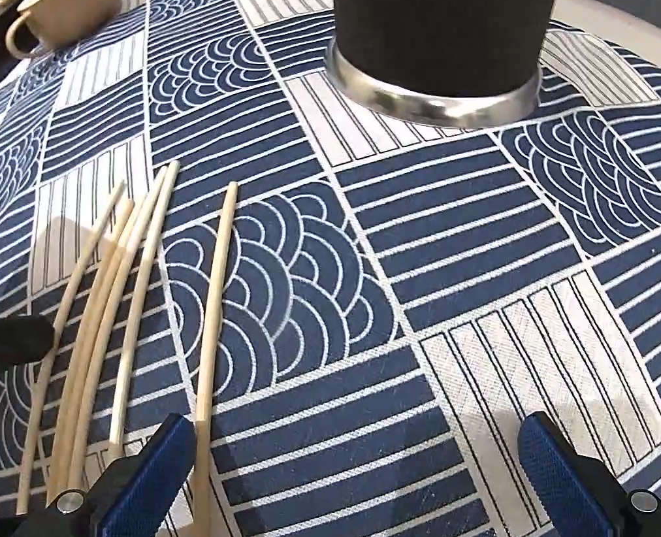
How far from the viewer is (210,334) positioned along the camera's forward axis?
130 mm

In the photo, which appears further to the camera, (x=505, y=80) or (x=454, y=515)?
(x=505, y=80)

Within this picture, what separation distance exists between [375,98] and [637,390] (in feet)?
0.532

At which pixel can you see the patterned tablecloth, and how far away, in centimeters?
[451, 289], 13.0 centimeters

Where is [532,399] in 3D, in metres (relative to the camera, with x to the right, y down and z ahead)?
(0.063, 0.040, 0.110)

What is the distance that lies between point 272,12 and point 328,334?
233 mm

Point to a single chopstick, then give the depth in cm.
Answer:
(216, 289), 13.7 cm

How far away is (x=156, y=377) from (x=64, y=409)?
43mm

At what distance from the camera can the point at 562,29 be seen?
0.210 meters

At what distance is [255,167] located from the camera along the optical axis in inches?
6.47

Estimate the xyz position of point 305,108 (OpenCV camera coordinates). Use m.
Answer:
(-0.012, -0.075, 0.179)

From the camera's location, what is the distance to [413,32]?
13.9 cm

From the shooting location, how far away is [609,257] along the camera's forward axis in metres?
0.130

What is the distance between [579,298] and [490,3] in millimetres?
115

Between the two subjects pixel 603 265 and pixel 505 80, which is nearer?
pixel 603 265

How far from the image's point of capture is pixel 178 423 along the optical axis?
0.332 feet

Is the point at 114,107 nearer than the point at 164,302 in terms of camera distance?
No

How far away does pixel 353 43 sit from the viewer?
164 millimetres

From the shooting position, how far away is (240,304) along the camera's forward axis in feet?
0.445
